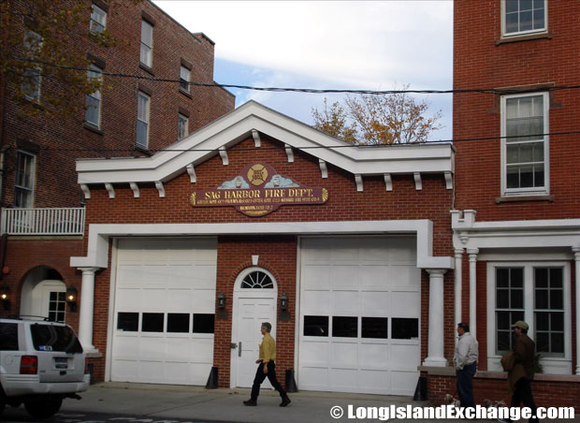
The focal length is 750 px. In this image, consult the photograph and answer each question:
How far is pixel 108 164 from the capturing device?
19.2 m

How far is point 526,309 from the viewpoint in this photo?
15.8 meters

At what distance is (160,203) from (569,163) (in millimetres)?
9768

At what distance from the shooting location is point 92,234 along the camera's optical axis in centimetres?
1936

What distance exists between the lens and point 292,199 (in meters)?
17.8

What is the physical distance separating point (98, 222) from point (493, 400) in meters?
10.7

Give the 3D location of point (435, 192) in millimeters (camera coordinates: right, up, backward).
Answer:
(3260, 430, -16766)

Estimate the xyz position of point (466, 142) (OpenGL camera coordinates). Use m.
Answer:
(3.94, 1.54, -16.72)

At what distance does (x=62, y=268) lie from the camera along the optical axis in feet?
65.8

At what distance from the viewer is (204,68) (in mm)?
35156

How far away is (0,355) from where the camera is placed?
12.2 metres

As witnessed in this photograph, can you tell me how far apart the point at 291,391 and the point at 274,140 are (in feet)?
19.6

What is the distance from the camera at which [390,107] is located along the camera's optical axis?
42.0 m

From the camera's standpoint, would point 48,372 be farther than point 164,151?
No

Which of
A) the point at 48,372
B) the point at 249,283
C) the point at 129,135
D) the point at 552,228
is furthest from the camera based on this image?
the point at 129,135

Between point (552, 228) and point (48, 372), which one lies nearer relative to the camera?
point (48, 372)

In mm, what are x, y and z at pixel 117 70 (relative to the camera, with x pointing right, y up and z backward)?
(-6401, 5222, -27750)

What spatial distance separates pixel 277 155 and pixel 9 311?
884 centimetres

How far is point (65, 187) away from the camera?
24672mm

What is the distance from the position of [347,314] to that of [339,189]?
2990 mm

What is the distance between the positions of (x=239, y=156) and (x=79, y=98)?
8.87 m

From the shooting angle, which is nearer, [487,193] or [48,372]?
[48,372]

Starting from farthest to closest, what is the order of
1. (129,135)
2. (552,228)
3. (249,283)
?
(129,135) > (249,283) > (552,228)
